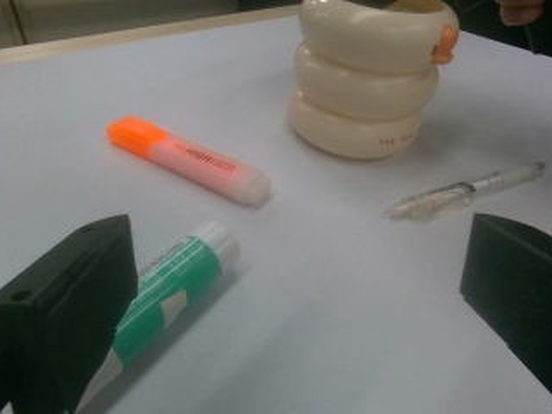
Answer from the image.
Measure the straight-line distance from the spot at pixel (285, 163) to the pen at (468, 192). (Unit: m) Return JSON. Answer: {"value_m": 0.122}
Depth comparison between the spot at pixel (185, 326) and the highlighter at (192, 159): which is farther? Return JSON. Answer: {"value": "highlighter at (192, 159)"}
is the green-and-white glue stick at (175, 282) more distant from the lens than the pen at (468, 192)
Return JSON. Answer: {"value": false}
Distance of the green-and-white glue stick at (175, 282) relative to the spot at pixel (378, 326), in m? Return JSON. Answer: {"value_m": 0.095}
